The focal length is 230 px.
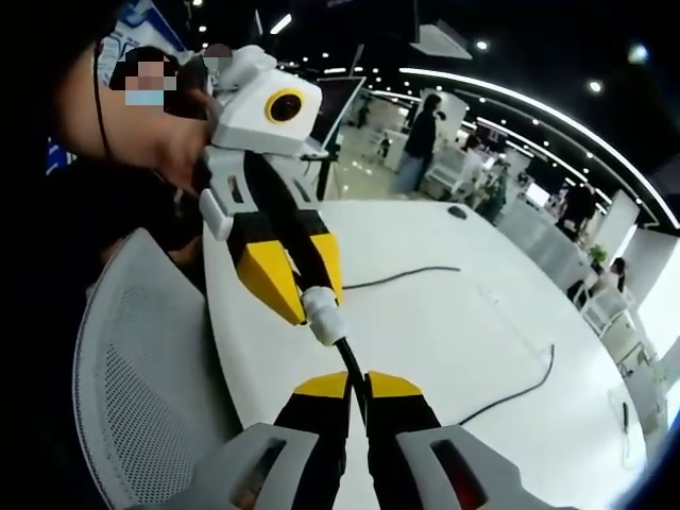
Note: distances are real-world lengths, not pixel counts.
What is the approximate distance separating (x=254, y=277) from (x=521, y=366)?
0.530m

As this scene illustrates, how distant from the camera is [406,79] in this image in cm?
418.0

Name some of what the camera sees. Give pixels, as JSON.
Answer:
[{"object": "cable gland", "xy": [322, 308]}]

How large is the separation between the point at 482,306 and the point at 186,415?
1.956 feet

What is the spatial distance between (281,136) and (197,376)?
0.287 metres

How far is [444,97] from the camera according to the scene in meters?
3.844

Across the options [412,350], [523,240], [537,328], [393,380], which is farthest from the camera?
[523,240]

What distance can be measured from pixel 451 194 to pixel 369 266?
262.8 cm

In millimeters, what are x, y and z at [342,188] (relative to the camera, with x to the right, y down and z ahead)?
(-93, -977, 2832)

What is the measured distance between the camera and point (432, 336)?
0.370m

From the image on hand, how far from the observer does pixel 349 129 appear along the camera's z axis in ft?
15.601

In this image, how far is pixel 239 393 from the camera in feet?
0.725

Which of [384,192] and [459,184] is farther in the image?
[384,192]

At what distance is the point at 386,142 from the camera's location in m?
3.963

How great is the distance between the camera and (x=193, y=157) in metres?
0.116

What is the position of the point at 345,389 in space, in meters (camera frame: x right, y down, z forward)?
(-0.002, 0.053, 0.084)

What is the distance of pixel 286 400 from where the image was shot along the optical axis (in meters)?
0.235

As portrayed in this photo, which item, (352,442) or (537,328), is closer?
(352,442)
